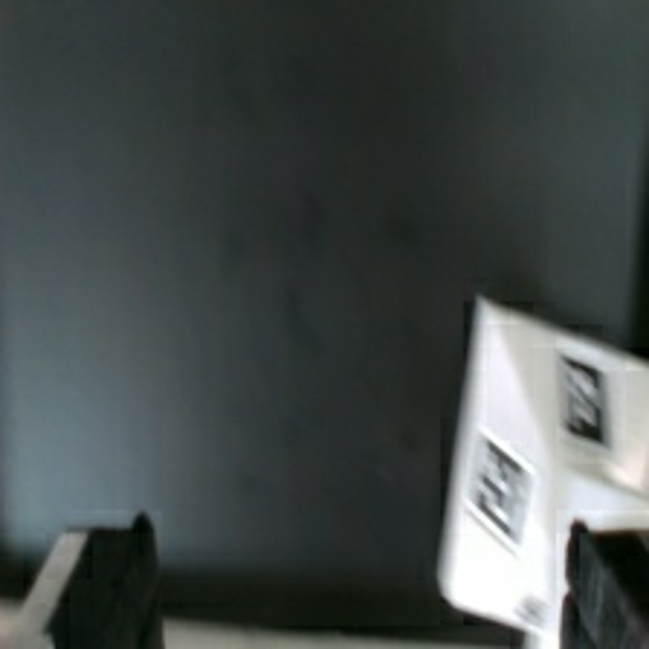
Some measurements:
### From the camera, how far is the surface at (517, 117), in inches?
The depth is 8.0 in.

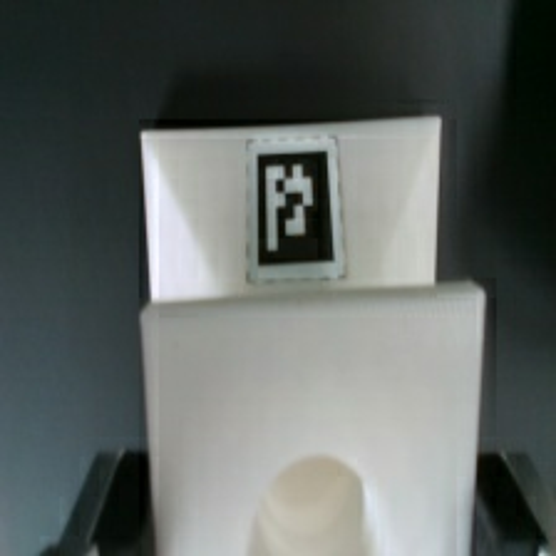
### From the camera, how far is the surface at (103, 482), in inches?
The depth is 3.6 in.

